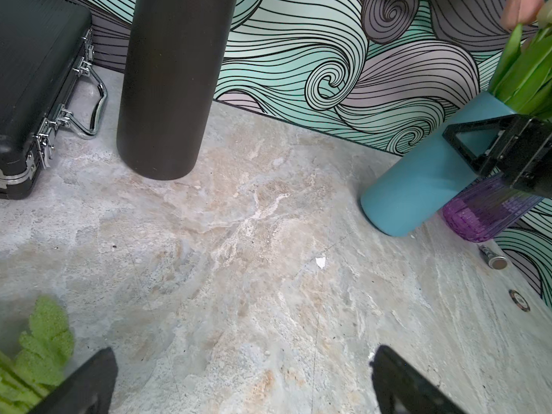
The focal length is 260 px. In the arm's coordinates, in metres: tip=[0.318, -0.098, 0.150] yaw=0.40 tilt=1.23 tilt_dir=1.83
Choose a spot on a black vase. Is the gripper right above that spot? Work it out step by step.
Black vase: pixel (183, 9)
Where the gripper would land: (172, 409)
Gap right in the picture ≈ -0.063 m (as if seen from straight overhead; perspective puts the point's pixel right of the landing spot)
Gap up in the picture ≈ 0.221 m
Picture right, in the arm's axes = (cos(yaw), sin(yaw)) = (cos(0.40), sin(0.40)) = (0.921, 0.389)
Picture up, in the arm's axes = (-sin(yaw), cos(yaw)) = (-0.389, 0.921)
Move = gap right · picture right + gap up · picture up = -0.063 · (0.921, 0.389) + 0.221 · (-0.389, 0.921) = (-0.144, 0.179) m
Goal = tip + move = (0.318, -0.098) + (-0.144, 0.179) = (0.174, 0.081) m
Distance to move = √((-0.144)² + 0.179²) = 0.230 m
Lined up (within 0.02 m)? 0.230 ≥ 0.02, so no
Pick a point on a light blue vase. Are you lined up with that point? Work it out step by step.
Light blue vase: pixel (430, 175)
Where the gripper would land: (172, 409)
Gap right in the picture ≈ 0.310 m
Gap up in the picture ≈ 0.262 m
Picture right, in the arm's axes = (cos(yaw), sin(yaw)) = (cos(0.40), sin(0.40)) = (0.921, 0.389)
Picture up, in the arm's axes = (-sin(yaw), cos(yaw)) = (-0.389, 0.921)
Move = gap right · picture right + gap up · picture up = 0.310 · (0.921, 0.389) + 0.262 · (-0.389, 0.921) = (0.184, 0.362) m
Goal = tip + move = (0.318, -0.098) + (0.184, 0.362) = (0.502, 0.264) m
Distance to move = √(0.184² + 0.362²) = 0.406 m
Lined up (within 0.02 m)? 0.406 ≥ 0.02, so no
